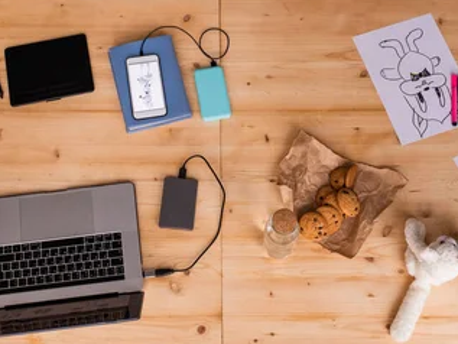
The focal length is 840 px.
The distance from the camera to the white stuffed bunny toy is 173 centimeters.
Looking through the camera, the laptop keyboard at pixel (58, 263) is about 180 centimeters away.
The depth of the laptop at pixel (57, 262) is 180 centimeters.
The camera sees the spot at (62, 249) at a depth of 181 centimeters.
